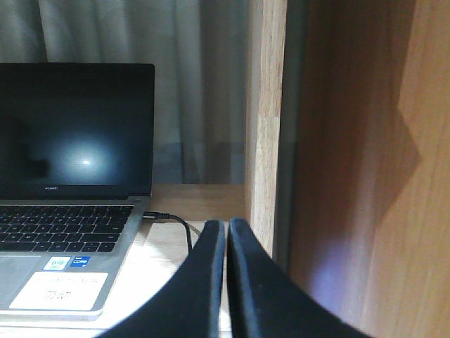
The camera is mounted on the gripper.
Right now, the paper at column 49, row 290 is 0.310 m from the gripper tips.
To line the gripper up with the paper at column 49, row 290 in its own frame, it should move 0.176 m left and 0.180 m down.
